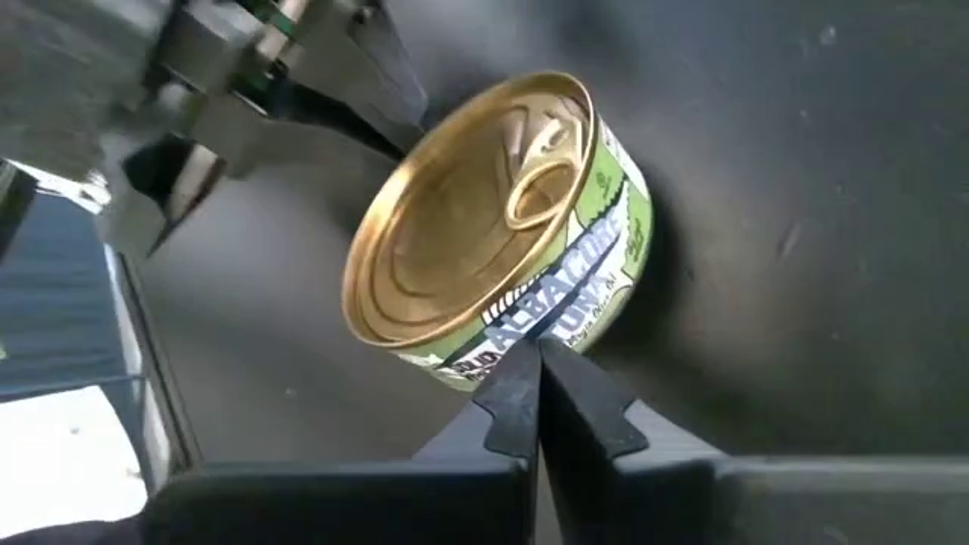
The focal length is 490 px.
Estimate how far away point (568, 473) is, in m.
0.08
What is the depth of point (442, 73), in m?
0.20
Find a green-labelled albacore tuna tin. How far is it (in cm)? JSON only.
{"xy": [456, 286], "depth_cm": 13.5}
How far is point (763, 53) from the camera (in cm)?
13.8
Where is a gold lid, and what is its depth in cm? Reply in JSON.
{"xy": [479, 194], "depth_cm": 14.7}
